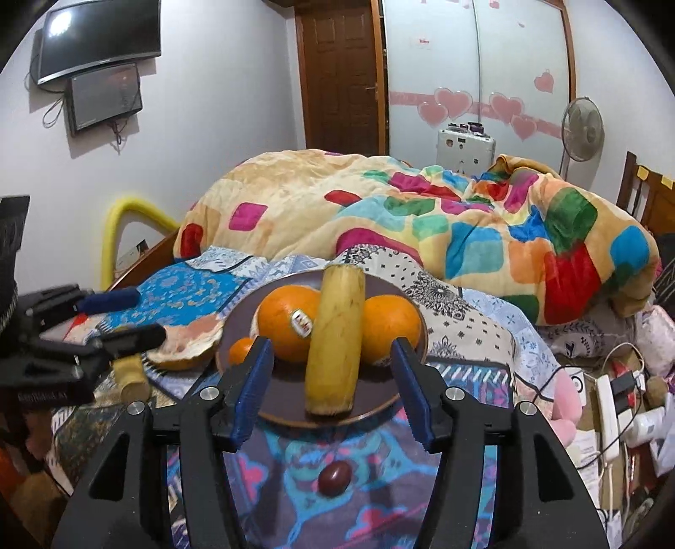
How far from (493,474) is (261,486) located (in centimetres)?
16.4

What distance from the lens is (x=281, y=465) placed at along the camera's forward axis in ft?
0.49

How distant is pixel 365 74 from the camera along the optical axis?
73.31 inches

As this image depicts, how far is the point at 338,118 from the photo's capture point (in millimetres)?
2237

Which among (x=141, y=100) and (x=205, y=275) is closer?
(x=205, y=275)

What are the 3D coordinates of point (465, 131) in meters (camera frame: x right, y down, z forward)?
(0.839, -0.922, 1.274)

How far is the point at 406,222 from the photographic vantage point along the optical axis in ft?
1.68

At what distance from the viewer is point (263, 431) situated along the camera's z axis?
0.17 metres

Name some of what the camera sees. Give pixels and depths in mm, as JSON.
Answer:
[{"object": "yellow stick", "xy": [336, 338], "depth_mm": 164}, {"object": "large orange", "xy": [287, 325], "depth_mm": 189}]

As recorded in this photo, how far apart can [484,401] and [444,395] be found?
14.6 cm

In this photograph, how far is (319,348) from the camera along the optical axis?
16.5cm

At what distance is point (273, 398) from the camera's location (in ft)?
0.61

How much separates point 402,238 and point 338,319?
328 mm

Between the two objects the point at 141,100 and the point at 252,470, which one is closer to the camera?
the point at 252,470

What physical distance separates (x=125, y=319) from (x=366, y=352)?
0.33 metres

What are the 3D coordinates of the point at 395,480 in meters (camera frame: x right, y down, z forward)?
(0.044, 0.136, 0.135)

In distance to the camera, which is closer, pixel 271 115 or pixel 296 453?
pixel 296 453

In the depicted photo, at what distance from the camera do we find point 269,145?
2.08 m
